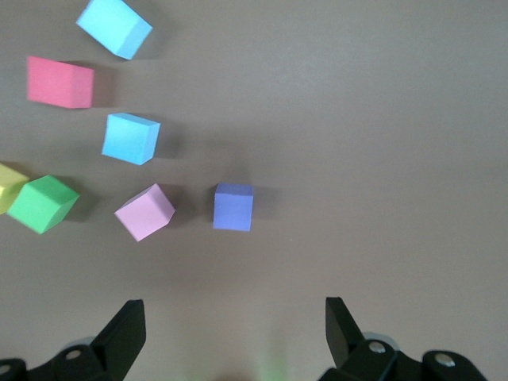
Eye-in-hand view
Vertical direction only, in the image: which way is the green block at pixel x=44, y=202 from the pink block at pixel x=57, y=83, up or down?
down
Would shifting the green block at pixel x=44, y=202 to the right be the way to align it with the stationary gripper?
yes
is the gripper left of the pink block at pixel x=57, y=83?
no
